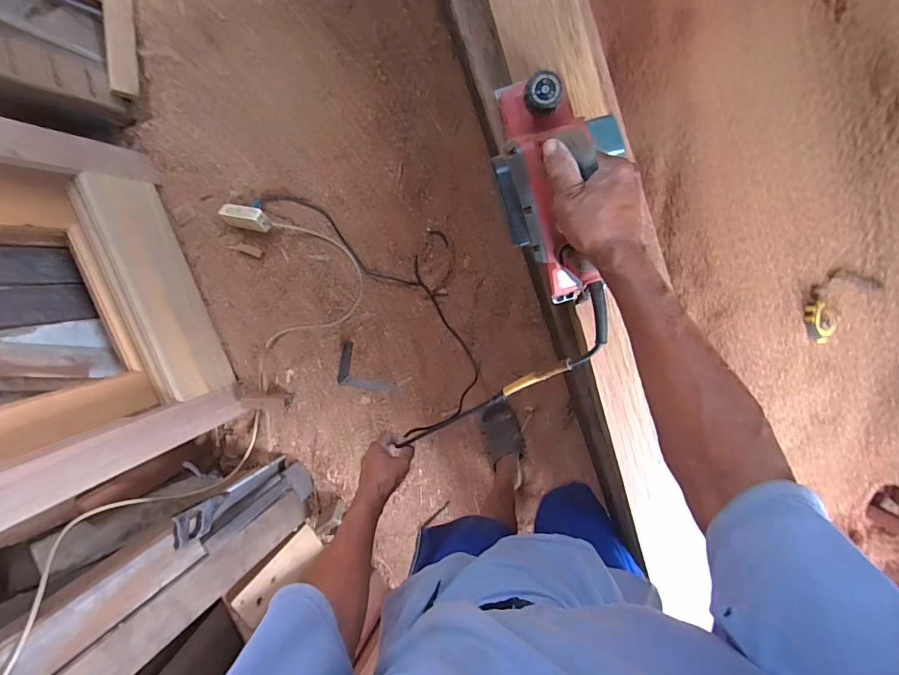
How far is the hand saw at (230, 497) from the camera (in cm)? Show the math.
Edge pixels: (173, 533), (285, 467)
Physical span ~ 36.7 cm
Span in the image = sqrt((285 - 173)**2 + (533 - 467)**2) = 130 px
Focal length ~ 420 px
Depth = focal length * physical span / span in the image = 420 * 36.7 / 130 = 118.6 cm
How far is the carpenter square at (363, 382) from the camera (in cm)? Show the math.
Edge pixels: (342, 341), (393, 391)
Physical span ~ 21.8 cm
Span in the image = sqrt((393 - 342)**2 + (391 - 341)**2) = 71 px
Depth = focal length * physical span / span in the image = 420 * 21.8 / 71 = 129.0 cm
